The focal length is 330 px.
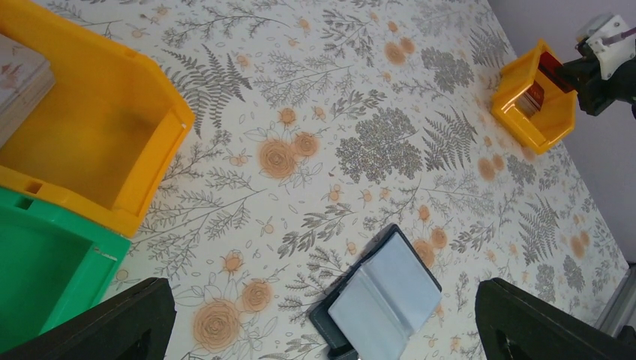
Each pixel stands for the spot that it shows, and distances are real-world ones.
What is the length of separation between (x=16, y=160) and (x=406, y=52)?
49.8 centimetres

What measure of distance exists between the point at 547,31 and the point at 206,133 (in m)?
0.770

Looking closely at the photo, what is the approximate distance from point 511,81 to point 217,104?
1.706ft

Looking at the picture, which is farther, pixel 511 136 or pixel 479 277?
pixel 511 136

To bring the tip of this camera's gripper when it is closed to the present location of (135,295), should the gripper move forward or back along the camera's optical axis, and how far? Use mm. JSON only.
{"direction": "back", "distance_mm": 17}

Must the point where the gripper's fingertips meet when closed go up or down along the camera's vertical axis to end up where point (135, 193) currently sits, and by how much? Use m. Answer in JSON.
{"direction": "up", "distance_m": 0.023}

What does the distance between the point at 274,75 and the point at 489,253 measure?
0.392 m

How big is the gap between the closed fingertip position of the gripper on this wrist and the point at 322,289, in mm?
254

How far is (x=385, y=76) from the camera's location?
47.9 centimetres

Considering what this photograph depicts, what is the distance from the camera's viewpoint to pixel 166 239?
0.928ft

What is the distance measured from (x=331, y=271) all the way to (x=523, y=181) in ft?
1.398

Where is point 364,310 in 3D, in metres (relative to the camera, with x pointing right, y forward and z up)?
(0.047, 0.338, -0.137)

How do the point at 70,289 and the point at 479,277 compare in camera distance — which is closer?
the point at 70,289

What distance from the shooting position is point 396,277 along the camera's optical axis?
14.47 inches

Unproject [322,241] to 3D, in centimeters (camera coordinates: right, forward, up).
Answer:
(0.4, 35.3, -6.8)

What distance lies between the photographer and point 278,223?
0.335 metres

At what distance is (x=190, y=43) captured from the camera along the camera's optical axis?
34.8 centimetres

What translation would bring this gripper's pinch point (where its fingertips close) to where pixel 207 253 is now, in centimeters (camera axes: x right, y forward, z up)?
(-10.4, 20.0, -3.3)

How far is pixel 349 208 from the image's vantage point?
1.250 feet

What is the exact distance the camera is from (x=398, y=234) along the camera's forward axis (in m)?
0.389

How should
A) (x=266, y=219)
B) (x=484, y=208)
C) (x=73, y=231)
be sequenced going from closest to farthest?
(x=73, y=231) < (x=266, y=219) < (x=484, y=208)

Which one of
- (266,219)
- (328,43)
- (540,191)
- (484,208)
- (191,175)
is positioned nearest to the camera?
(191,175)

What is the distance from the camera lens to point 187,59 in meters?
0.341

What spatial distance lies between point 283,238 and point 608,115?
747 millimetres

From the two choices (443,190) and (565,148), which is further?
(565,148)

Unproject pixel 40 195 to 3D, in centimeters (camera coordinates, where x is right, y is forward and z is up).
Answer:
(-16.2, 18.6, -0.9)

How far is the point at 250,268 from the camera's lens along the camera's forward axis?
1.015 feet
